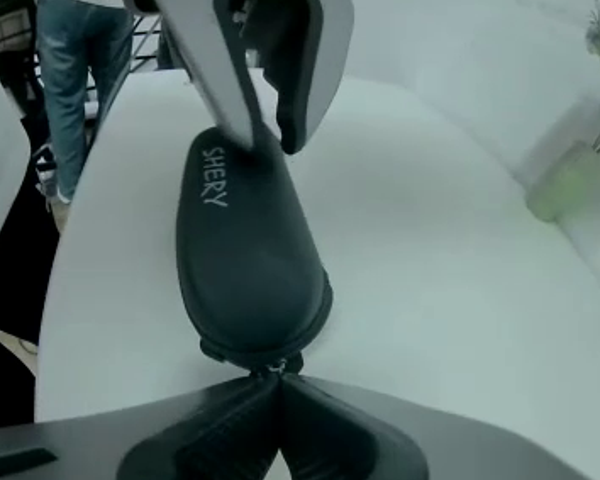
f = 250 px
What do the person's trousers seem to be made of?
Blue denim
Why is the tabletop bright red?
The tabletop isn't red; it is white or pale.
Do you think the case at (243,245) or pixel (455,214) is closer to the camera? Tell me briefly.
Should be the case at (243,245).
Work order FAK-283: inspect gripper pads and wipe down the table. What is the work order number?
FAK-283
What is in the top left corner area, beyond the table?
A person wearing blue jeans is standing there.
